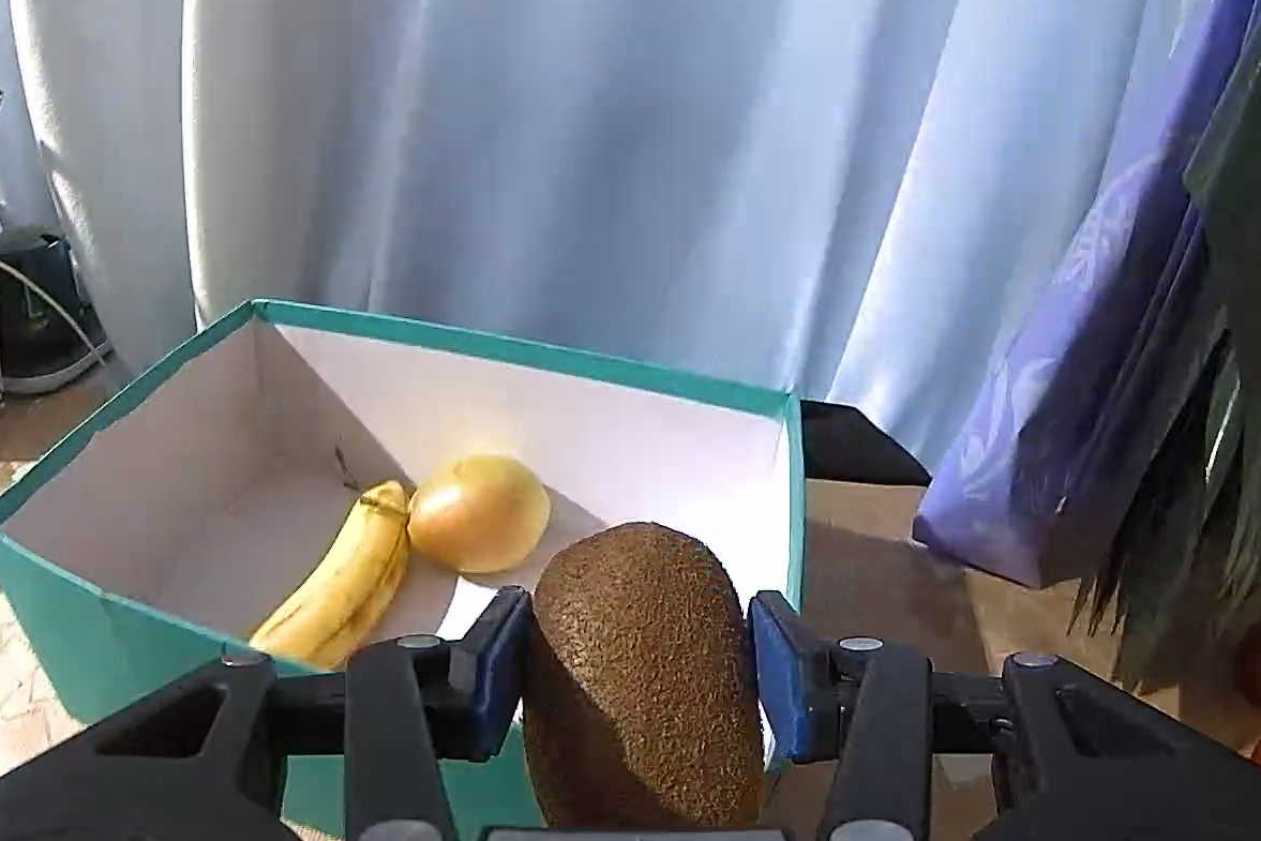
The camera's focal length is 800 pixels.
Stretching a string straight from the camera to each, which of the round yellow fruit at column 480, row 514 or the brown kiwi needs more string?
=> The round yellow fruit.
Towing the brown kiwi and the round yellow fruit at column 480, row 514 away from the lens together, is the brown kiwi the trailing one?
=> Yes.
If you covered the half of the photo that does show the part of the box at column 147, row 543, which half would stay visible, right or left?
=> Right.
